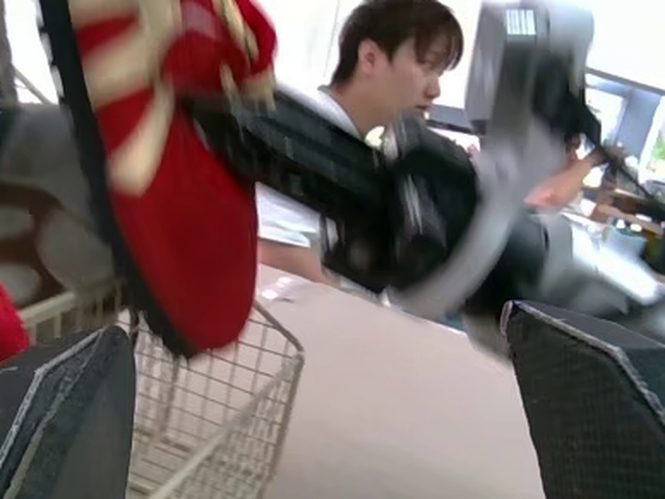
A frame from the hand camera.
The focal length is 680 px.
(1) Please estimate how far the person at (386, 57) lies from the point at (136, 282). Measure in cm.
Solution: 103.6 centimetres
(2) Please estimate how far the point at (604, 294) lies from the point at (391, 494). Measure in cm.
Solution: 17.9 centimetres
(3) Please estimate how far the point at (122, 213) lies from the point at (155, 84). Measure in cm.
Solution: 4.2 centimetres
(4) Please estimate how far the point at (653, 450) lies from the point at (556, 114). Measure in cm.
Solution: 20.7 centimetres
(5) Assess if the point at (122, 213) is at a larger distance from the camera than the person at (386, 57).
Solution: no
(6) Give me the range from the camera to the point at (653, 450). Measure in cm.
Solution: 6.8 centimetres
